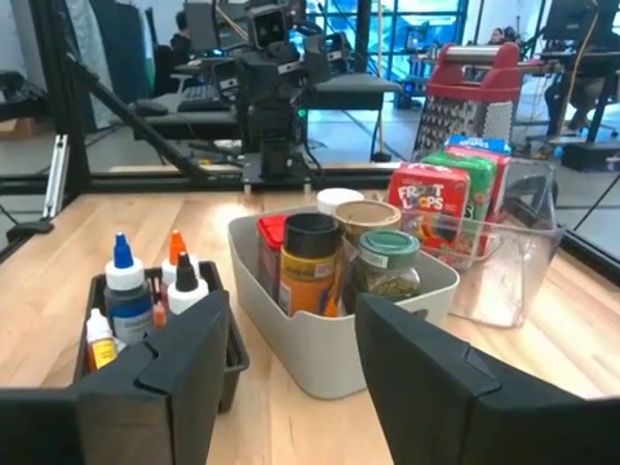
the grey bin at (x=297, y=355) distance along gripper axis: 6.6 inches
the grey bin at (x=297, y=355) vert. offset from the gripper axis, wrist cam: Down: 5.5 inches
